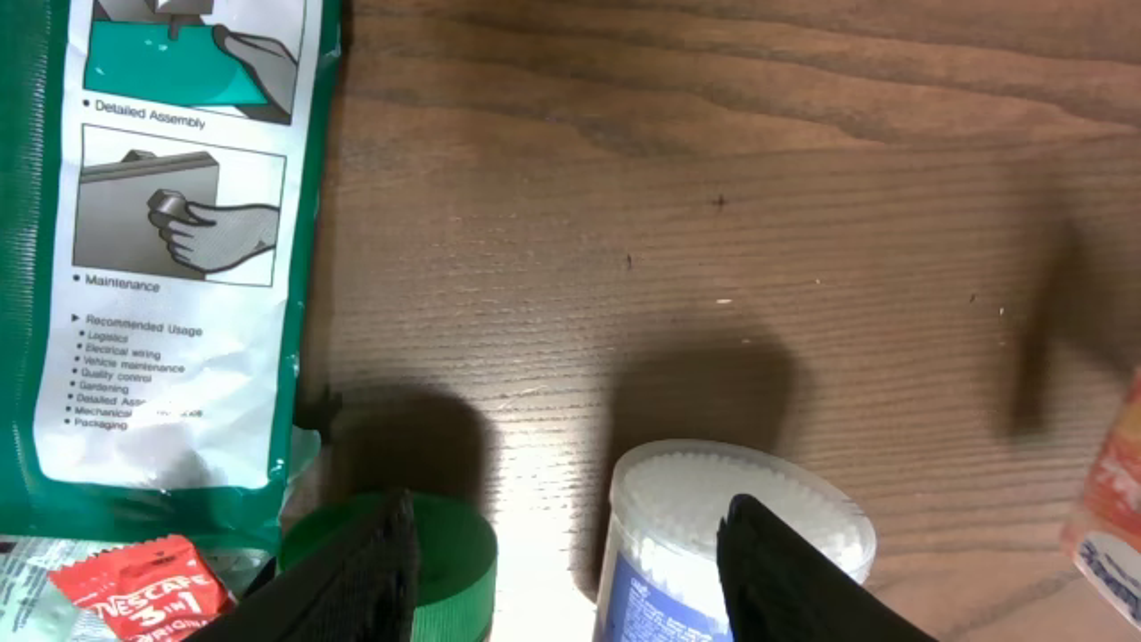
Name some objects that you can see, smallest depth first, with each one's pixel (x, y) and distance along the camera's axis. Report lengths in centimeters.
1. green glove package: [161, 161], 15.9 cm
2. orange package: [163, 589], 16.4 cm

